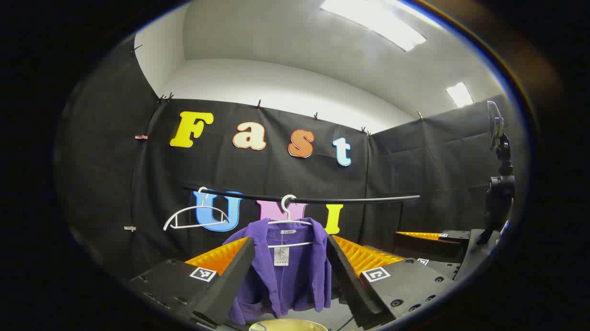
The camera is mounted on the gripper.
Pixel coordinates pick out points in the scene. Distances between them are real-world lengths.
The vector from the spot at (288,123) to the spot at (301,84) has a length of one hundred seventeen centimetres.
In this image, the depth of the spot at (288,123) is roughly one hundred seventeen centimetres.
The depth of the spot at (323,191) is one hundred six centimetres.
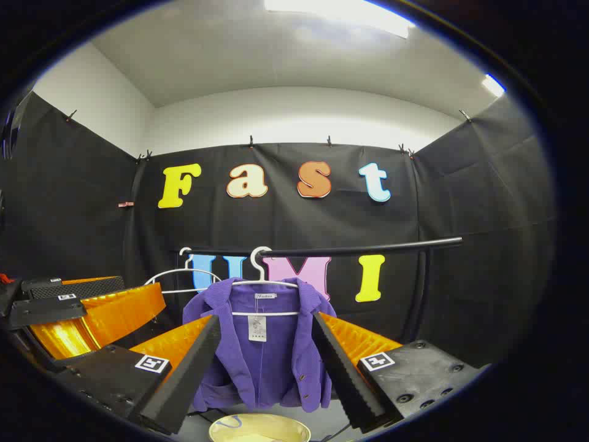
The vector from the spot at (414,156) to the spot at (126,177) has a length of two hundred five centimetres.
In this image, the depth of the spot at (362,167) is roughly one hundred fifteen centimetres.
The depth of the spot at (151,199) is ninety-three centimetres.
